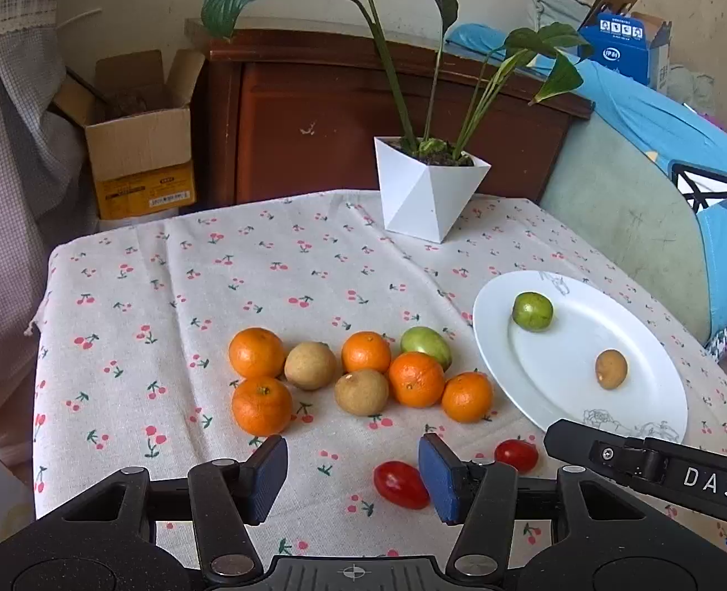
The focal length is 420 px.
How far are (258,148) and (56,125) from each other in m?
0.237

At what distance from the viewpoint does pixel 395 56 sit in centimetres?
33.6

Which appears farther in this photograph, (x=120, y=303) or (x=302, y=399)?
(x=120, y=303)

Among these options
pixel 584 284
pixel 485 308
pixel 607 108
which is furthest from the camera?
pixel 607 108

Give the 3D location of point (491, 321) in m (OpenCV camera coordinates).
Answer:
(0.095, 0.018, 0.298)

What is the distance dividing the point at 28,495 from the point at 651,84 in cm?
105.5

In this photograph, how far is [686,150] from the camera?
374 millimetres

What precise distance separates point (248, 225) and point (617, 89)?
50.8 cm

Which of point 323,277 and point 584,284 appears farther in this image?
point 584,284

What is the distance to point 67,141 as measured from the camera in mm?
347

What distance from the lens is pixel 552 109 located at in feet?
1.550

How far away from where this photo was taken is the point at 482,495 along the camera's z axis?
0.080 meters

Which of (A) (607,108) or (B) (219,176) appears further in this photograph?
(A) (607,108)

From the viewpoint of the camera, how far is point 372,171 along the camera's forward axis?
0.434m

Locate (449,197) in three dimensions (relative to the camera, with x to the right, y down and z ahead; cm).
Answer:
(8.0, -9.2, 37.5)

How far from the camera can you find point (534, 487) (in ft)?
0.286

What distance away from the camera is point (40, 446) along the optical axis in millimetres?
161

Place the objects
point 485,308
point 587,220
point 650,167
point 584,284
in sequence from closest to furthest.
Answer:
point 485,308
point 584,284
point 650,167
point 587,220

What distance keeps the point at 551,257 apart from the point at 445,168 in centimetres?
17.7

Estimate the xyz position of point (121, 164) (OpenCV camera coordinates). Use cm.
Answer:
(-27.6, -15.9, 40.6)

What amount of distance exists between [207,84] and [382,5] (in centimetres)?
45.0

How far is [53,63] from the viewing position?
33.5 centimetres

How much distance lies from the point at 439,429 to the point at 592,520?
0.554ft
